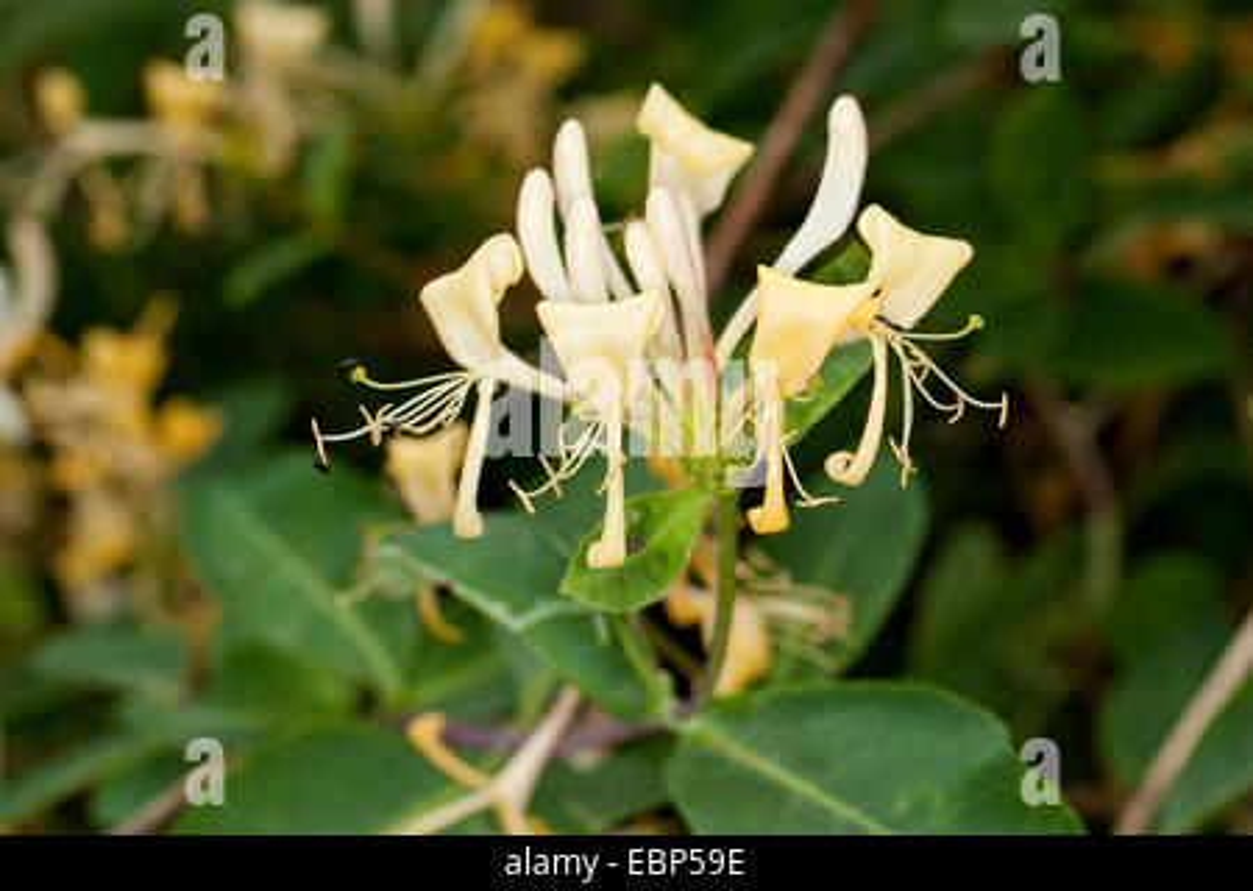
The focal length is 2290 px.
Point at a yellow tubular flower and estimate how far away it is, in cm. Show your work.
Location: (474, 349)
Edge pixels: (466, 535), (491, 238)
Apparent size = √((491 - 466)² + (535 - 238)²) = 298 px
Physical size ≈ 2.3 cm
Depth = focal length · physical size / apparent size = 2290 · 2.3 / 298 = 17.7 cm
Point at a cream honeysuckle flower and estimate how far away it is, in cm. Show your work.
Location: (452, 391)
Edge pixels: (455, 533), (508, 235)
Apparent size = √((508 - 455)² + (533 - 235)²) = 303 px
Physical size ≈ 2.4 cm
Depth = focal length · physical size / apparent size = 2290 · 2.4 / 303 = 18.1 cm
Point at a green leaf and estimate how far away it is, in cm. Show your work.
Location: (850, 767)
Edge pixels: (672, 761), (1078, 822)
Apparent size = √((1078 - 672)² + (822 - 761)²) = 411 px
Physical size ≈ 3.6 cm
Depth = focal length · physical size / apparent size = 2290 · 3.6 / 411 = 20.1 cm
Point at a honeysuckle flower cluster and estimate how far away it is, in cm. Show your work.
Location: (669, 324)
Edge pixels: (346, 374), (970, 257)
Apparent size = √((970 - 346)² + (374 - 257)²) = 635 px
Physical size ≈ 5.0 cm
Depth = focal length · physical size / apparent size = 2290 · 5.0 / 635 = 18.0 cm
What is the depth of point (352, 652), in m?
0.244
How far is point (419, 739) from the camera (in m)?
0.216
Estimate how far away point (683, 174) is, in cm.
19.5
